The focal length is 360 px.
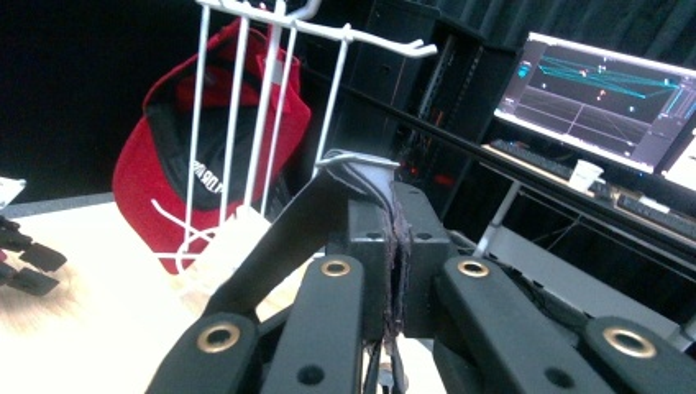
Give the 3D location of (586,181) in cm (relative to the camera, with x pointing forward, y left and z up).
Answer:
(112.8, -76.2, 4.8)

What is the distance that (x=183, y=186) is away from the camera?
40.4 cm

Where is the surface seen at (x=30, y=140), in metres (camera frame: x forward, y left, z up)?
(1.179, 1.055, 0.187)

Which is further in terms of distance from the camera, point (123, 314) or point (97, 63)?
point (97, 63)

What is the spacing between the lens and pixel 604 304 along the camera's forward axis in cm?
143.4

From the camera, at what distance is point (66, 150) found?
1.272m

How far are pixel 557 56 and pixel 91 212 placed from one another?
156.3 centimetres

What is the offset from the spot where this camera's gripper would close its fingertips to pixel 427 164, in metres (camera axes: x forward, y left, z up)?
(1.997, -0.465, 0.193)

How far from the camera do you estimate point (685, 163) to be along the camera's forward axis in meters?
1.188

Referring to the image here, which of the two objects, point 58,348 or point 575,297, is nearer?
point 58,348

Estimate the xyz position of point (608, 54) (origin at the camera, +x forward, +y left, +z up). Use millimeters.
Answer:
(1268, -934, 508)

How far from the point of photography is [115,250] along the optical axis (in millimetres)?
553

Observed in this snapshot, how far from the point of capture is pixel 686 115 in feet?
3.840

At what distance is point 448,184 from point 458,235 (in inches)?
20.92

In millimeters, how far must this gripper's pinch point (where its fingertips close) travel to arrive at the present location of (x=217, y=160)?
347

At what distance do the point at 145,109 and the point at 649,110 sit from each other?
1.533 m

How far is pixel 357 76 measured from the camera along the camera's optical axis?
1.711m

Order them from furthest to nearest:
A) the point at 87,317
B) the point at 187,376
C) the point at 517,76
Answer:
the point at 517,76, the point at 87,317, the point at 187,376

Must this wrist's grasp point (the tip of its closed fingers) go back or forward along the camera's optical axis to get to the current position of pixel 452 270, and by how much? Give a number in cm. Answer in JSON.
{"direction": "back", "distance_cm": 4.0}

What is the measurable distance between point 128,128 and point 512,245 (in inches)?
66.98

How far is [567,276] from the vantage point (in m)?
1.504

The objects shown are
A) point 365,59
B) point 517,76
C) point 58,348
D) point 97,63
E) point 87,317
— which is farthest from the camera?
point 365,59

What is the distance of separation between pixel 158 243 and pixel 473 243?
6.373 ft

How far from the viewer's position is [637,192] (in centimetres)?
136.5

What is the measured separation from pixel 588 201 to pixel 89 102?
159.7 cm

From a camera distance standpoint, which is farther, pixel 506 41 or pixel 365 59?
pixel 506 41

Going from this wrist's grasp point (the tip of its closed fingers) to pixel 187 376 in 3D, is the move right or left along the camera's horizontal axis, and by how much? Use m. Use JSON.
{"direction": "left", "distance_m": 0.031}
